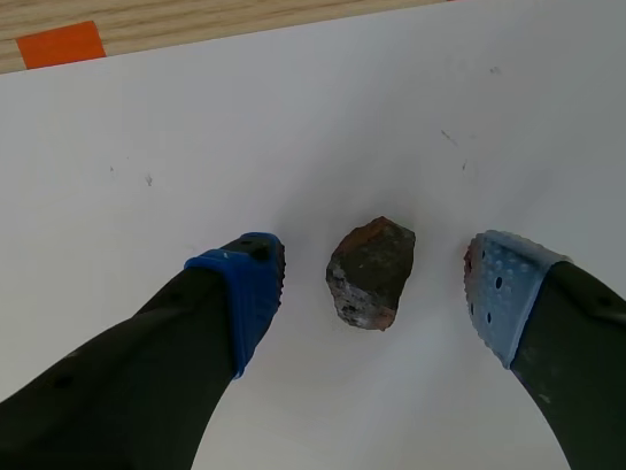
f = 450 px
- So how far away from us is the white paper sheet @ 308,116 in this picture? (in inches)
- Close to 4.4 inches.
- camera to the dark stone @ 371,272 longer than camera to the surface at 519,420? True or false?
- False
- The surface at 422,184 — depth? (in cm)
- Maybe 11.4 centimeters.
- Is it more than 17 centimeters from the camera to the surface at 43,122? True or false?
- False
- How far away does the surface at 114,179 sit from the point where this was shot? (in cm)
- 11.9 centimeters, roughly.
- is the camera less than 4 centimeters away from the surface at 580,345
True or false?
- False
